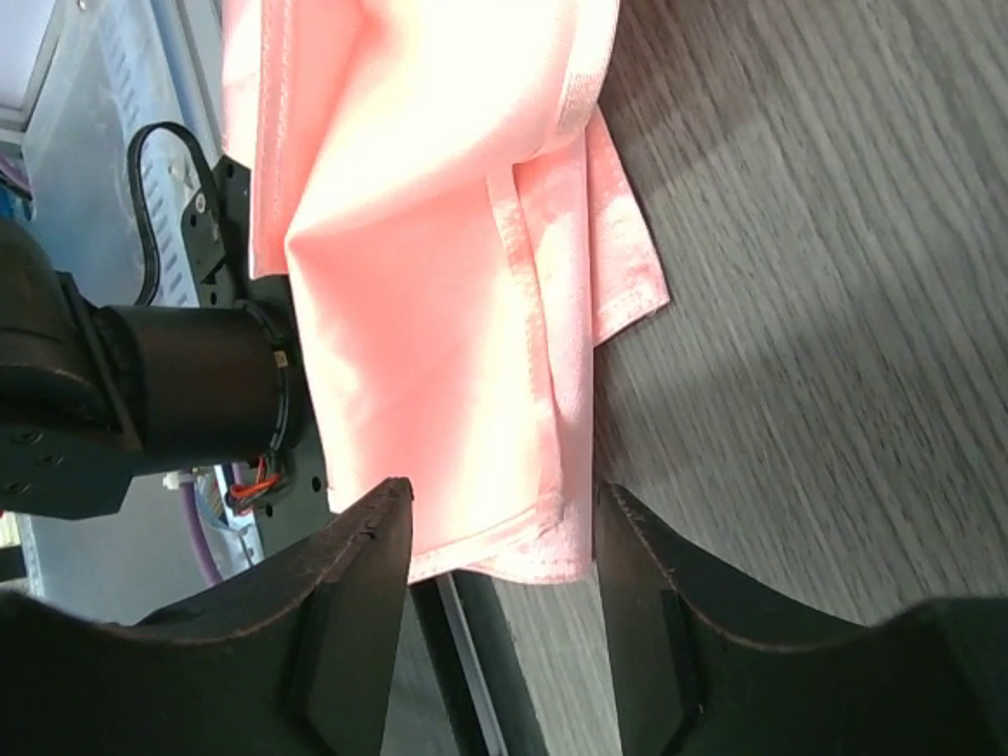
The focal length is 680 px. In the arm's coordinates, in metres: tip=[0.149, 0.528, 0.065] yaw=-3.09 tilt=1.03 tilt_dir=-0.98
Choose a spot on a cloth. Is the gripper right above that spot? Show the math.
Cloth: at (446, 212)
Going straight down, the gripper lands at: (592, 479)
Gap right in the picture ≈ -0.035 m
Gap up in the picture ≈ 0.070 m
Picture right, in the arm's axes = (cos(yaw), sin(yaw)) = (cos(-3.09), sin(-3.09)) = (-0.999, -0.052)
Picture up, in the arm's axes = (-sin(yaw), cos(yaw)) = (0.052, -0.999)
Move = gap right × picture right + gap up × picture up = -0.035 × (-0.999, -0.052) + 0.070 × (0.052, -0.999) = (0.039, -0.068) m
Target = tip + move = (0.149, 0.528) + (0.039, -0.068) = (0.188, 0.460) m
Length of the move = √(0.039² + (-0.068)²) = 0.078 m
Lined up (within 0.02 m)? 0.078 ≥ 0.02, so no
